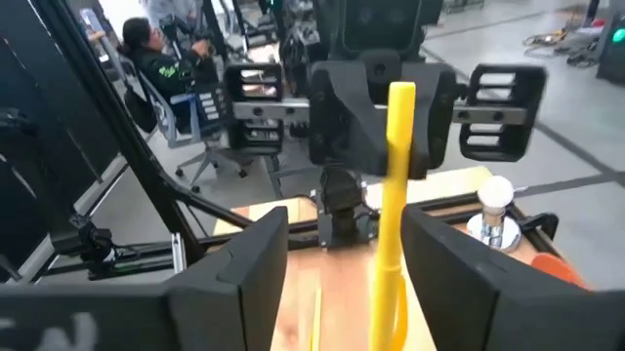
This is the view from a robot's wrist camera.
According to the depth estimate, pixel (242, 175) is 250 centimetres from the camera.
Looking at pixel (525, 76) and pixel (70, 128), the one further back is pixel (70, 128).
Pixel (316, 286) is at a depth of 64 centimetres.
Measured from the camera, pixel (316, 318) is 58 centimetres away.
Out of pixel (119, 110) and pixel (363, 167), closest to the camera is pixel (363, 167).
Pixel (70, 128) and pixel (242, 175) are 157 centimetres apart.
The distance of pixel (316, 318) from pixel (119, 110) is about 50 centimetres.
